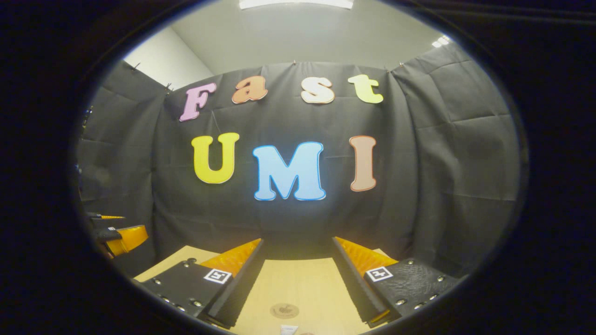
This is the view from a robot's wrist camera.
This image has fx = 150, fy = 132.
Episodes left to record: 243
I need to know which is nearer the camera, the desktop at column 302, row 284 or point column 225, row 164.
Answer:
the desktop at column 302, row 284
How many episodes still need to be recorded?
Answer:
243 episodes
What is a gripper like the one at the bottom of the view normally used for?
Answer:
It is used for grasping and picking up objects.
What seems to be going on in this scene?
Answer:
A two-fingered gripper is held open over a wooden surface, facing a dark curtain with colourful letters on it.
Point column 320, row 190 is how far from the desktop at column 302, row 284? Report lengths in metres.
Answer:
0.502 m
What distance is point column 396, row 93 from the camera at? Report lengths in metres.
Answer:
0.722 m
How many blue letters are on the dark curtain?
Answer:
Just one
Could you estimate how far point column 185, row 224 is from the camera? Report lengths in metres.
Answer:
0.718 m
